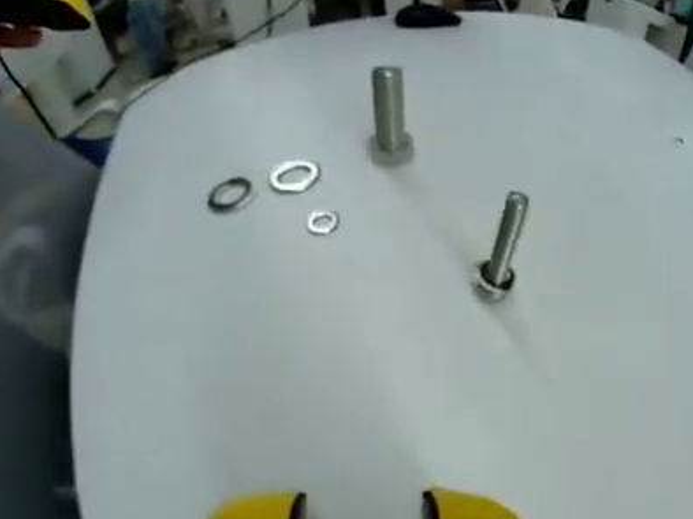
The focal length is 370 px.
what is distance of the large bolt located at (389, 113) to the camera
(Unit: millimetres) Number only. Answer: 223
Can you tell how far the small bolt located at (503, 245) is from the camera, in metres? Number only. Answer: 0.151
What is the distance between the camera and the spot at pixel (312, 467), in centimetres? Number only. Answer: 13.2
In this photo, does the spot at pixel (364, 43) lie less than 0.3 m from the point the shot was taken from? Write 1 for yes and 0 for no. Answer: 0
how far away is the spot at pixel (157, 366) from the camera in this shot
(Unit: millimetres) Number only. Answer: 170
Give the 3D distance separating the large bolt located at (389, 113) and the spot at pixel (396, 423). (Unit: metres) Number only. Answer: 0.180
